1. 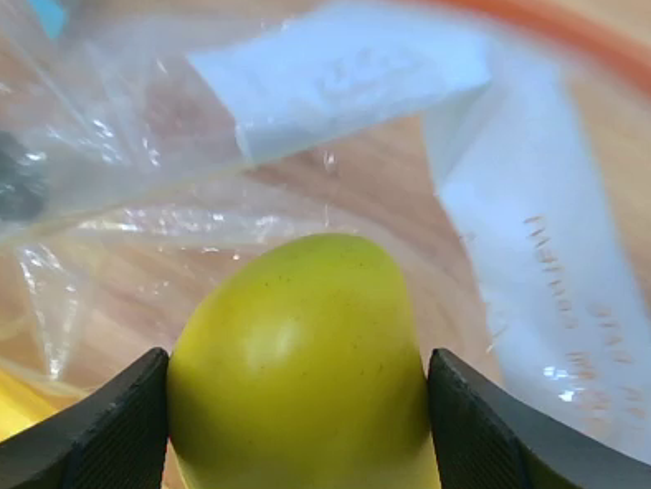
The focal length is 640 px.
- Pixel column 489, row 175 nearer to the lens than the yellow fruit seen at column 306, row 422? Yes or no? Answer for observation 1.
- No
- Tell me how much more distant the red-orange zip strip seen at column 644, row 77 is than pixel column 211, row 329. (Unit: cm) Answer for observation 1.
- 16.7 centimeters
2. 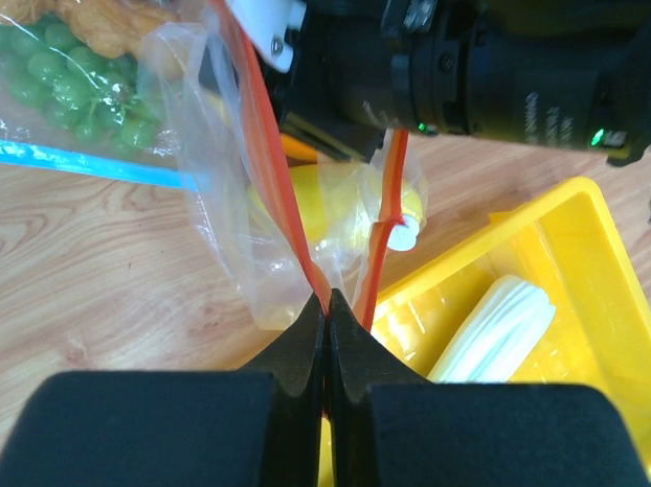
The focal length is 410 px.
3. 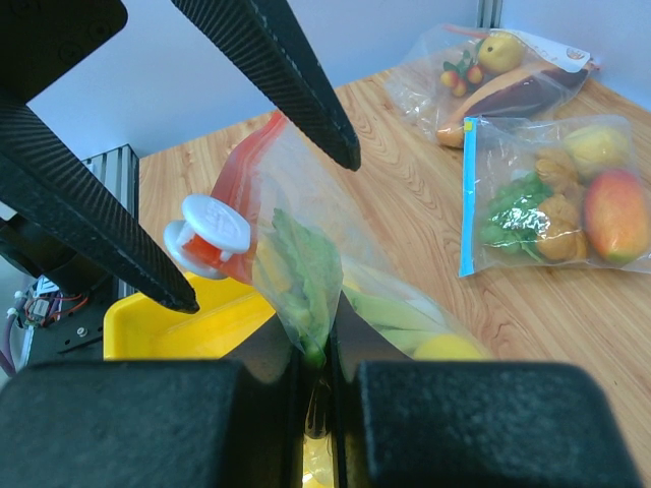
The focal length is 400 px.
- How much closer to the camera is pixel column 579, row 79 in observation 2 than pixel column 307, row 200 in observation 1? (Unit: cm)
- 18.3 centimeters
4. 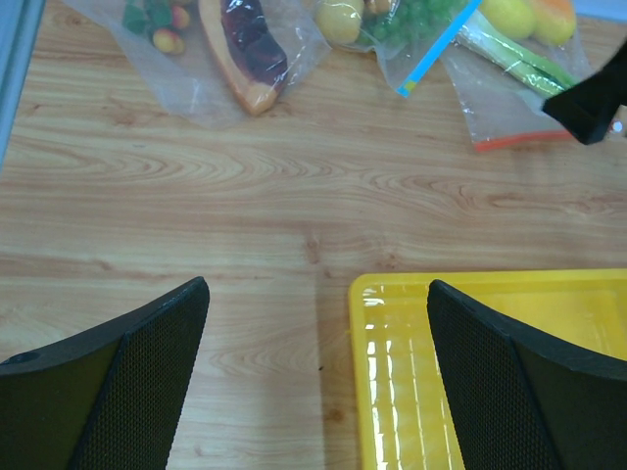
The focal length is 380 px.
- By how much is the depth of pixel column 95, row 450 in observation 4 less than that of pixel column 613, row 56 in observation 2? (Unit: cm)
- 2.6 centimeters
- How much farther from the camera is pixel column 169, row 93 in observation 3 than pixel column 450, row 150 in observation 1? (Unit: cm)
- 38.5 centimeters
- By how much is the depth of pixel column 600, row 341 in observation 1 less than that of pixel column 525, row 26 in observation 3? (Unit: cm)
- 41.8 centimeters
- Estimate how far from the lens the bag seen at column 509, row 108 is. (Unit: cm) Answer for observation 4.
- 53.2 centimeters
